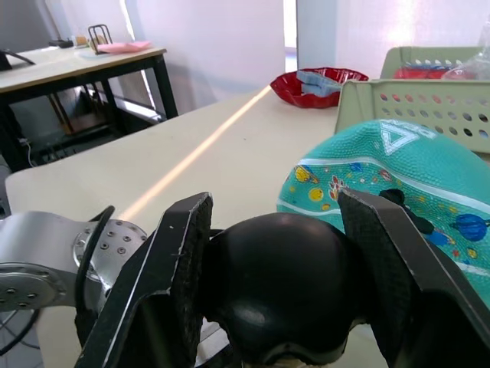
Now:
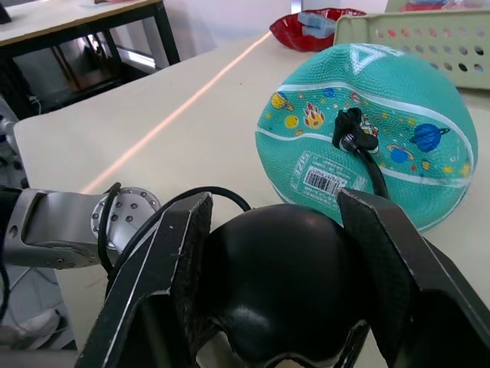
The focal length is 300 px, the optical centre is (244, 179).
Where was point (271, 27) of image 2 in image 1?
[272, 84]
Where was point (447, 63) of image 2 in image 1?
[452, 127]
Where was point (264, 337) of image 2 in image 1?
on the gripper
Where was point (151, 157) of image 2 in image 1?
[155, 219]
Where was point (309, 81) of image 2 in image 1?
[336, 156]
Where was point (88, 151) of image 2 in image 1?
[86, 209]
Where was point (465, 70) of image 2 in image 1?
[470, 134]
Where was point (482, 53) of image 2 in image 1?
[486, 120]
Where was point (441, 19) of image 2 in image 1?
[444, 88]
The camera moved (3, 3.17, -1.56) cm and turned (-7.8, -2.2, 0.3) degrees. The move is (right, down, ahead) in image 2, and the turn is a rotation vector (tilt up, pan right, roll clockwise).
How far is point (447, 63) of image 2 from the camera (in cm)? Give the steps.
In image 1: (452, 127)
Lens distortion: small
Without the rotation = (452, 127) rotated by (7.8, 2.2, -0.3) degrees = (477, 80)
Shift in x = 477 − 447 = 30 px
Pixels from centre = 477 − 244 = 233 px
Depth = (focal length × move right − pixels from centre × move ahead) ÷ shift = (300 × 3 − 233 × (-1.56)) ÷ 30 = (900 − (-363.48)) ÷ 30 = 1263.48 ÷ 30 = 42.1 cm
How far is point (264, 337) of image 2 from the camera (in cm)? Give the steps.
In image 1: it moves with the camera, so can't triangulate
Estimated depth ≈ 6.2 cm
